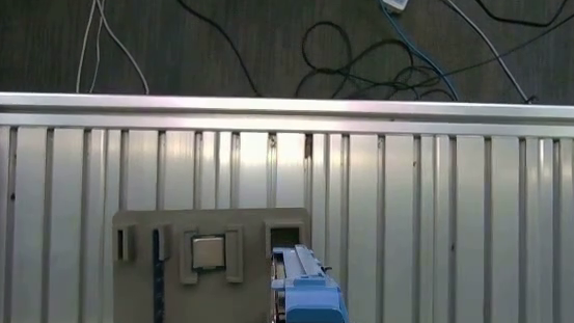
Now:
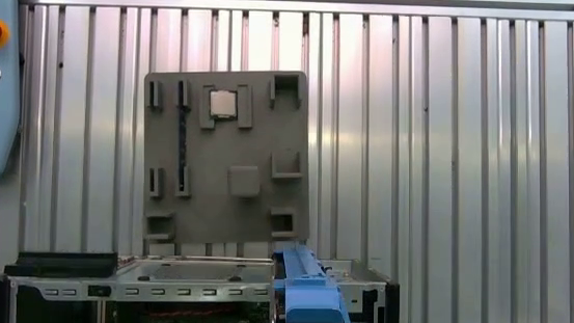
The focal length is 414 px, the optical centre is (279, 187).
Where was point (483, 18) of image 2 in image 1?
[521, 137]
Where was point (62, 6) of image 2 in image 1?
[14, 127]
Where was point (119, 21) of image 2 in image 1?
[83, 145]
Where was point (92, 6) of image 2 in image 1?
[50, 127]
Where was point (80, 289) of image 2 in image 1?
out of view
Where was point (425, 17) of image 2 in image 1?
[452, 136]
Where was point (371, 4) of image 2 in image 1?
[387, 121]
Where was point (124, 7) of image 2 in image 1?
[88, 128]
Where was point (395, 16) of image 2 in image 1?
[417, 135]
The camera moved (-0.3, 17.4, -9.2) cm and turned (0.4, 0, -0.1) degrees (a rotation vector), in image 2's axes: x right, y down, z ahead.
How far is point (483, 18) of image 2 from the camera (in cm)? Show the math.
In image 1: (521, 137)
Lens distortion: small
With the camera's turn undone = (521, 137) rotated by (-0.4, 0, 0.1) degrees = (521, 140)
Disparity in y = 140 − 18 = 122 px
Pixels from centre = 140 − 187 = -47 px
Depth = (focal length × move down − pixels from centre × move ahead) ÷ disparity = (414 × 17.4 − (-47) × (-9.2)) ÷ 122 = (7203.6 − 432.4) ÷ 122 = 6771.2 ÷ 122 = 55.5 cm
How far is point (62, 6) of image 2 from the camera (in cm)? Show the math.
In image 1: (14, 127)
Lens distortion: small
With the camera's turn undone = (14, 127) rotated by (-0.4, 0, 0.1) degrees = (14, 129)
Disparity in y = 129 − 6 = 123 px
Pixels from centre = 129 − 187 = -58 px
Depth = (focal length × move down − pixels from centre × move ahead) ÷ disparity = (414 × 17.4 − (-58) × (-9.2)) ÷ 123 = (7203.6 − 533.6) ÷ 123 = 6670 ÷ 123 = 54.2 cm
